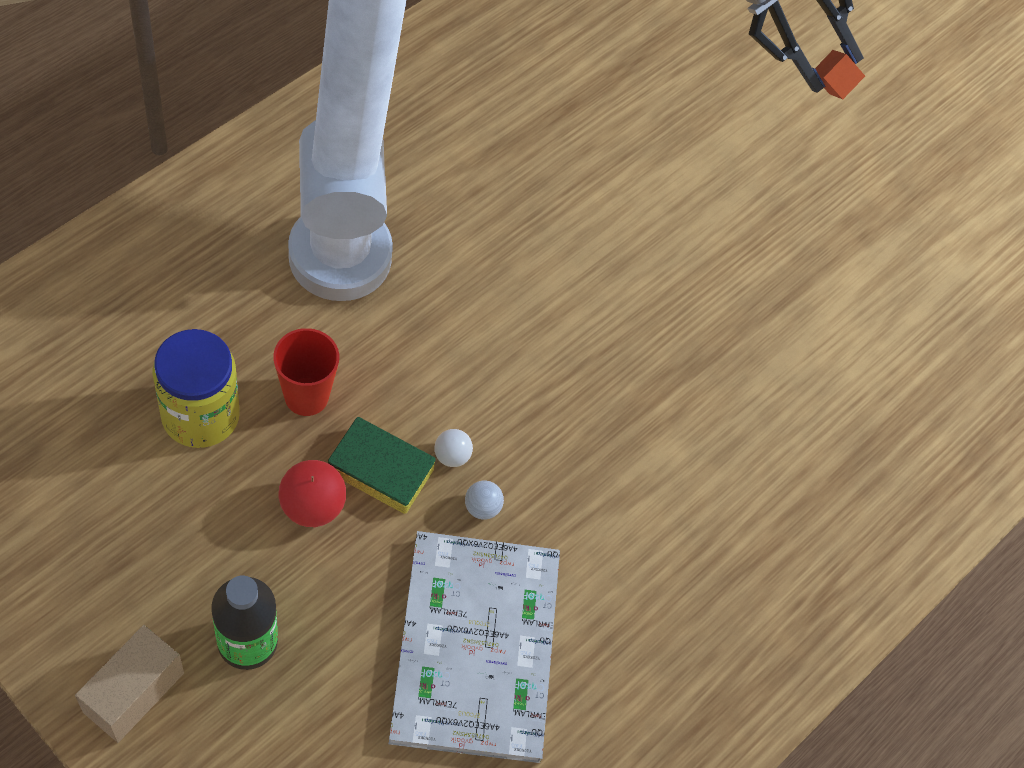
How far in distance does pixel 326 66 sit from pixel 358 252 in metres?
0.32

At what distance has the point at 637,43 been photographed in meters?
2.06

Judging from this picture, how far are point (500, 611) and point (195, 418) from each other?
384mm

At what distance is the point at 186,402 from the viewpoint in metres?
1.61

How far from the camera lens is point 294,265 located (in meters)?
1.80

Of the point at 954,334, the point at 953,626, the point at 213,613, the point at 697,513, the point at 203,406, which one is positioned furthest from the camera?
the point at 953,626

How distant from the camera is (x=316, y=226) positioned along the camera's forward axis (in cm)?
169.0

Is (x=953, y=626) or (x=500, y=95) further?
(x=953, y=626)

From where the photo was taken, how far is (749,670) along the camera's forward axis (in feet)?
5.46

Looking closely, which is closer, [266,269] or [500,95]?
[266,269]

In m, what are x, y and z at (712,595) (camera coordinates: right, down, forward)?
(0.221, 0.233, 1.699)

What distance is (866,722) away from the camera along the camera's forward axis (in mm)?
2331

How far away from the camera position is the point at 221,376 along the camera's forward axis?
5.294 feet

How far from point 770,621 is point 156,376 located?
0.71 m

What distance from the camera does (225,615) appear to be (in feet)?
4.92

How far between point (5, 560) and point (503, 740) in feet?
1.83

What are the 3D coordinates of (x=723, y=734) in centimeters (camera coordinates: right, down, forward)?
(22.3, 37.0, 162.7)
